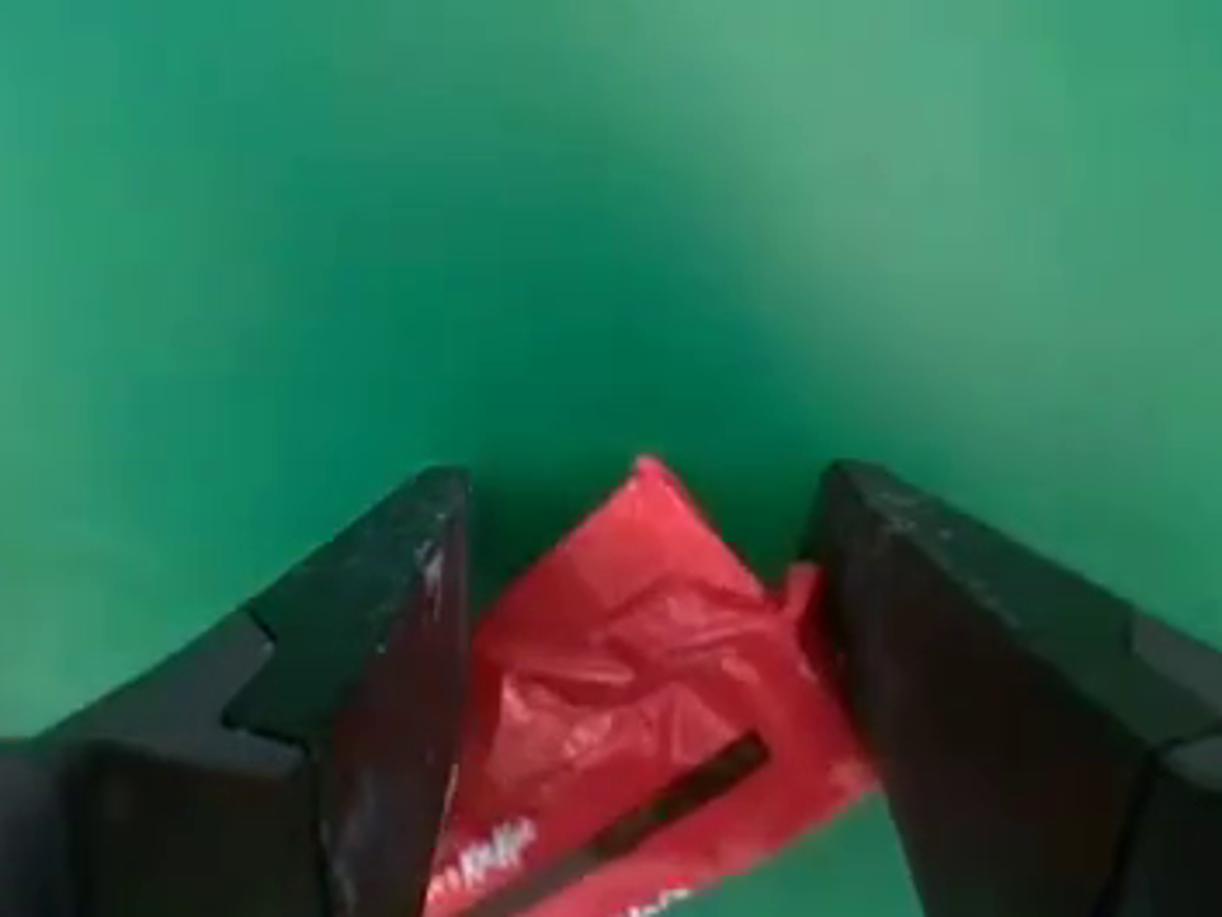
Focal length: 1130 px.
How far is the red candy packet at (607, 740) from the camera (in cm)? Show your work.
Physical size ≈ 3.3 cm
Endpoints: (523, 576), (687, 895)
Size in pixels = √((687 - 523)² + (895 - 576)²) = 359 px
Depth = focal length · physical size / size in pixels = 1130 · 3.3 / 359 = 10.4 cm
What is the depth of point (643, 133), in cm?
10.7
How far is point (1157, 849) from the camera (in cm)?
6.0
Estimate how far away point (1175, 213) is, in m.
0.10
